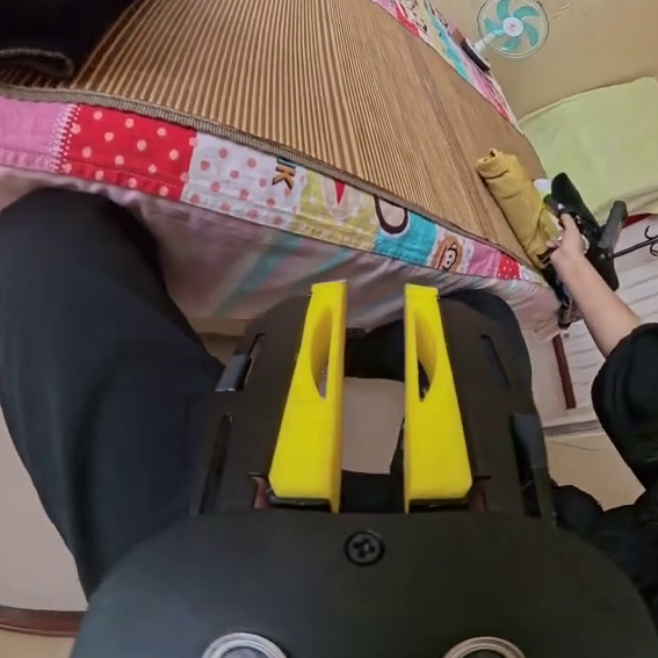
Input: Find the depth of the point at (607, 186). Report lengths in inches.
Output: 61.0 inches.
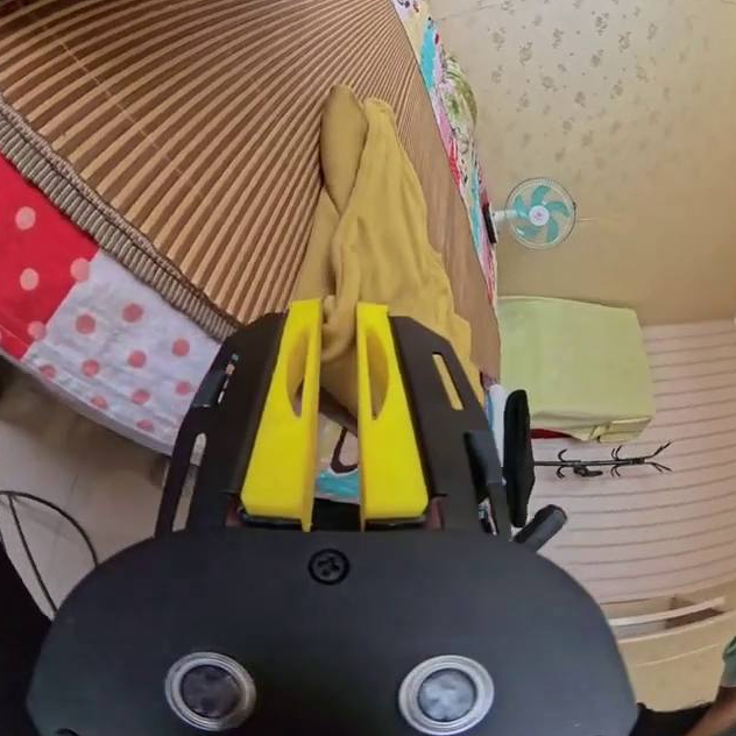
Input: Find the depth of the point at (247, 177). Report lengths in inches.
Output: 7.1 inches.
